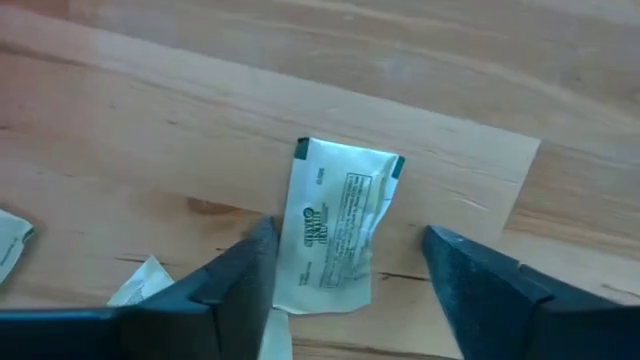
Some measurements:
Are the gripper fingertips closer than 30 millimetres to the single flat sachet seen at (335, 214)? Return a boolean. True
